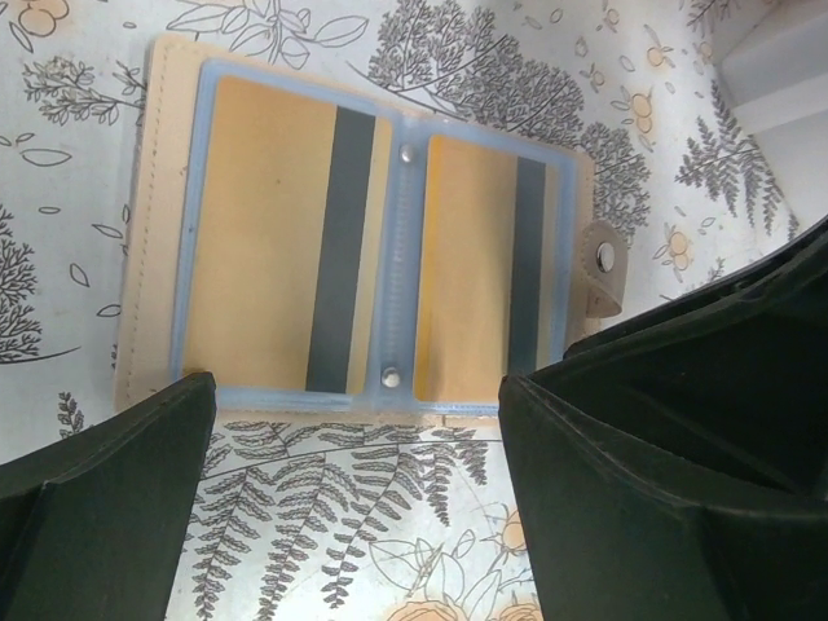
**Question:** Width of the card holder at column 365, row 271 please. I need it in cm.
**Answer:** 10.1

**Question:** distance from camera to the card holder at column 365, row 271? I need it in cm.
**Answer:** 17.7

